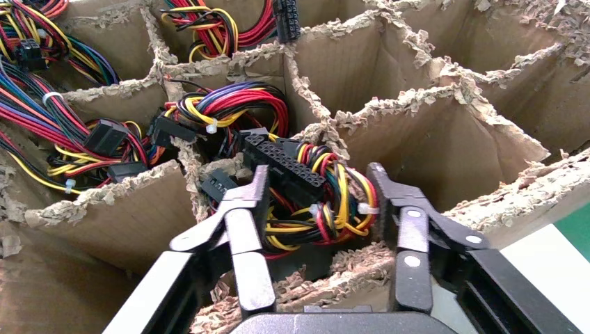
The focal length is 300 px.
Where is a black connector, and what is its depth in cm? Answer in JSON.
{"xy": [109, 132], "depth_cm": 18.2}
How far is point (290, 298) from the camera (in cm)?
12.2
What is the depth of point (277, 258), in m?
0.161
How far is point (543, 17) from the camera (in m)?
0.216
